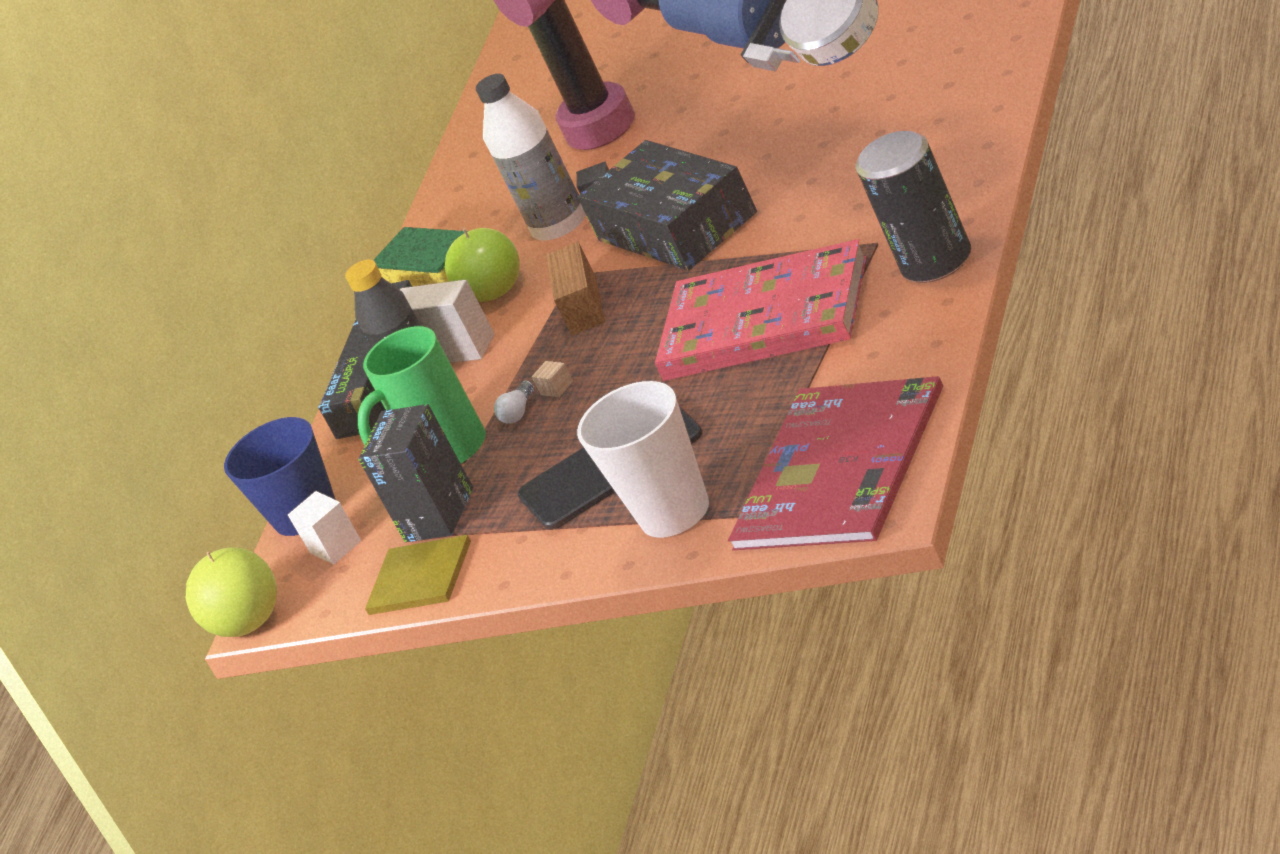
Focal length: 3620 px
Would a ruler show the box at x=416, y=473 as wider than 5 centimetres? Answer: Yes
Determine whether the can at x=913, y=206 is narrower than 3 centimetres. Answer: No
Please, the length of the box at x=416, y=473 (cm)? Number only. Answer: 12
